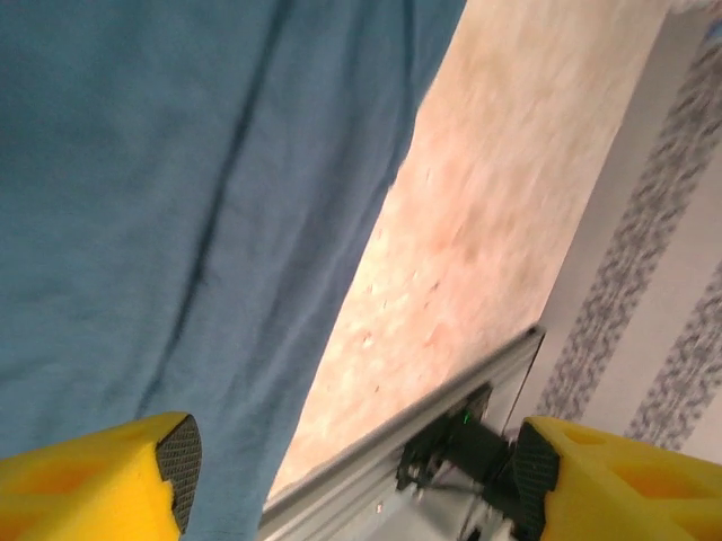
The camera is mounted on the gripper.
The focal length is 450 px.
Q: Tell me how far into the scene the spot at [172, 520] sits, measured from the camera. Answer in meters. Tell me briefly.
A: Looking through the camera, the spot at [172, 520] is about 0.08 m away.
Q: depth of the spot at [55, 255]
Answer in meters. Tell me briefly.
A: The spot at [55, 255] sits 0.13 m from the camera.
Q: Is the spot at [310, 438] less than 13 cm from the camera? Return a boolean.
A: False
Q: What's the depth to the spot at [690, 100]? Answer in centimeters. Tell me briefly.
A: The spot at [690, 100] has a depth from the camera of 58 cm.
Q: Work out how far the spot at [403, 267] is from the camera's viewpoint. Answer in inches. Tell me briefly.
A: Along the camera's viewing axis, the spot at [403, 267] is 12 in out.
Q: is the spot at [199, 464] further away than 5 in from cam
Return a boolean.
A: False
